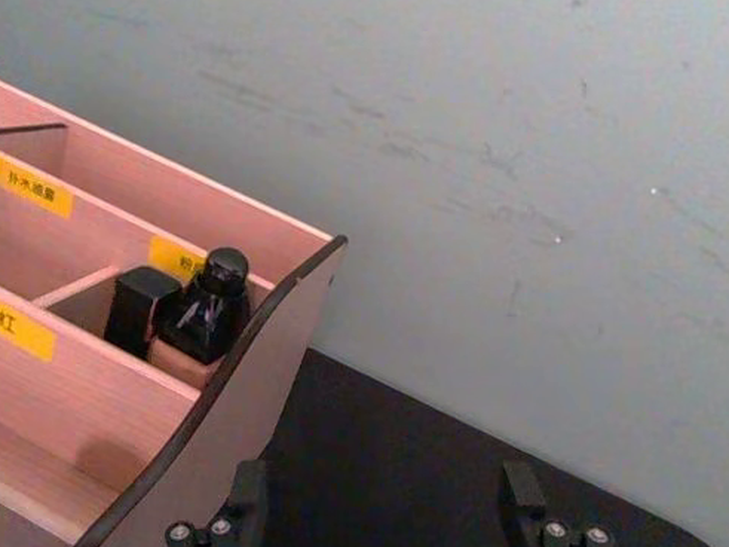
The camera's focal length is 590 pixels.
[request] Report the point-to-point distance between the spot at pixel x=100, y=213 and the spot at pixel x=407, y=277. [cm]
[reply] 22.4
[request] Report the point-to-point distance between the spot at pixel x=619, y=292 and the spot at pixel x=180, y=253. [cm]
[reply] 28.4
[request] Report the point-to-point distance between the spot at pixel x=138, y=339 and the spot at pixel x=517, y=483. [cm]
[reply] 14.8
